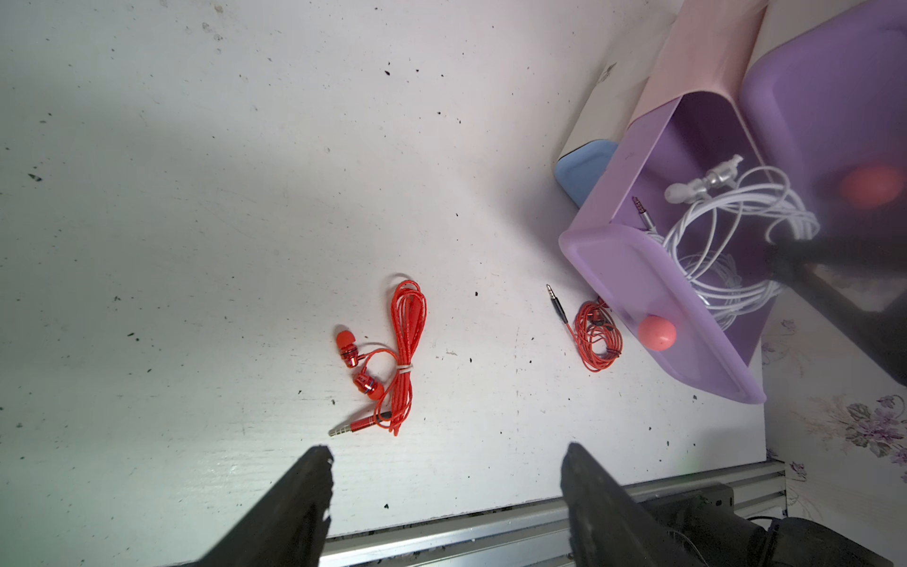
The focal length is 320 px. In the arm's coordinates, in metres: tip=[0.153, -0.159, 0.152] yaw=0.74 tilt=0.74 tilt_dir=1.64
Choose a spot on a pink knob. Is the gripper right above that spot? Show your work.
Pink knob: pixel (657, 331)
Where the gripper would land: (344, 375)
Gap right in the picture: about 0.194 m
Gap up in the picture: about 0.026 m
Picture right, in the arm's axes = (cos(yaw), sin(yaw)) = (cos(0.74), sin(0.74)) = (0.738, 0.674)
Picture up, in the arm's axes = (-sin(yaw), cos(yaw)) = (-0.674, 0.738)
Move = gap right * picture right + gap up * picture up = 0.194 * (0.738, 0.674) + 0.026 * (-0.674, 0.738) = (0.126, 0.150) m
Goal = tip + move = (0.153, -0.159) + (0.126, 0.150) = (0.279, -0.009) m
Distance to move = sqrt(0.126^2 + 0.150^2) = 0.196 m
Lined up (within 0.02 m)? 0.196 >= 0.02, so no
